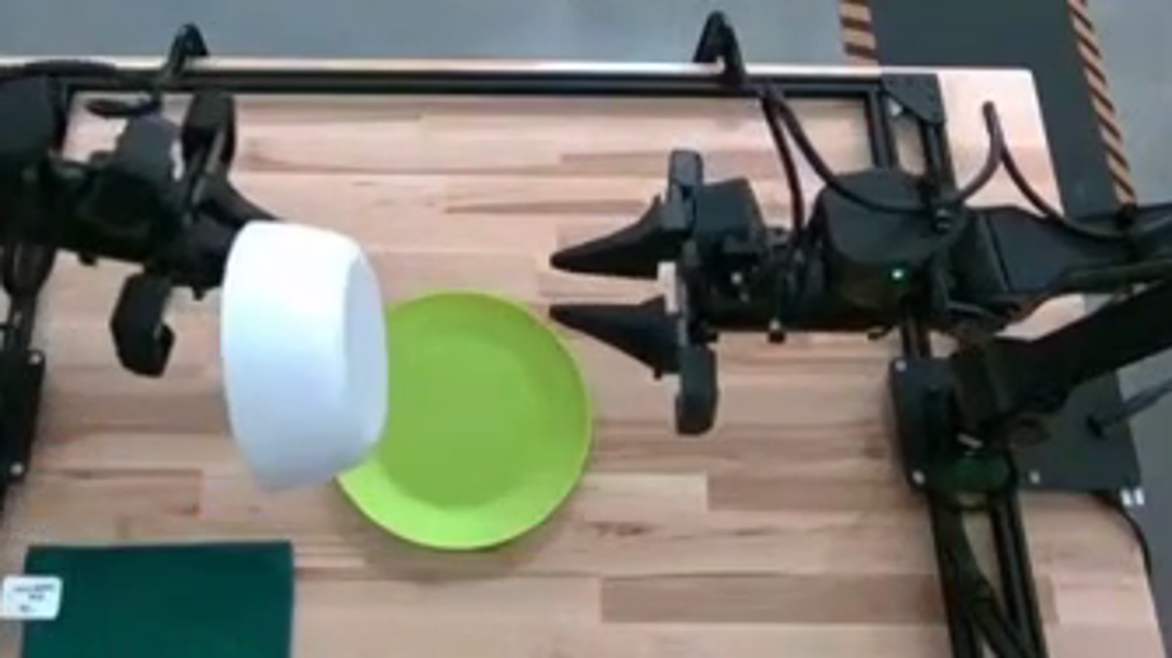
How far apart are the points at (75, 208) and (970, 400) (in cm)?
71.0
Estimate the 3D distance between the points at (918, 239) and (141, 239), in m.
0.439
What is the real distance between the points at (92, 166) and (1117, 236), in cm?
61.7
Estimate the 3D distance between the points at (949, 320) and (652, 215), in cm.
18.1
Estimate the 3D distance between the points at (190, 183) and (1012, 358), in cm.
65.6
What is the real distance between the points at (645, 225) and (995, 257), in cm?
20.4
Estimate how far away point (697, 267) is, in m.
0.714
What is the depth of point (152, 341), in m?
0.634
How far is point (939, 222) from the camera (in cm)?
59.0
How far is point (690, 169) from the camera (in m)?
0.708
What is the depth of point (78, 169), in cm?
68.3
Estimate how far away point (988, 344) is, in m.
0.900
